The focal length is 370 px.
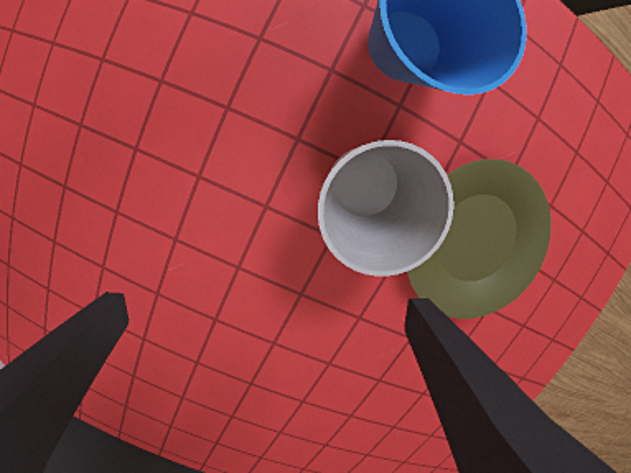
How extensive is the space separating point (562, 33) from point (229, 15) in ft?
0.92

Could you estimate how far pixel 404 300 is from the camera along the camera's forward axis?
31.0 cm

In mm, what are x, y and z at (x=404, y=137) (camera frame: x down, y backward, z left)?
(-74, -263, -68)

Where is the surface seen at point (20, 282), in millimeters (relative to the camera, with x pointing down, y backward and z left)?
(49, -290, 305)

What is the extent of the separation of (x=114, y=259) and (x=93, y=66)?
0.17 metres

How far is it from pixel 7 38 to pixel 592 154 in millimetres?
551

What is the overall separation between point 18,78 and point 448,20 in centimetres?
35.2

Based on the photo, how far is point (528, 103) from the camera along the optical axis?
256 mm

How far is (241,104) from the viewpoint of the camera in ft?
0.82

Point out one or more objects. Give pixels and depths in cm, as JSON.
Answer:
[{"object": "cup", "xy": [384, 208], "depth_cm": 27.7}, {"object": "plate", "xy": [486, 241], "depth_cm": 29.1}]

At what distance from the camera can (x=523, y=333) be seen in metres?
0.33

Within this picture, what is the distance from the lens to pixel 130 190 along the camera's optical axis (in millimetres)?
266

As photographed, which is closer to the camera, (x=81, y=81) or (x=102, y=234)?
(x=81, y=81)

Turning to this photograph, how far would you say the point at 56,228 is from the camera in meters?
0.27

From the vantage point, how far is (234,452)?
37.4 cm

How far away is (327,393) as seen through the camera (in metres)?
0.34
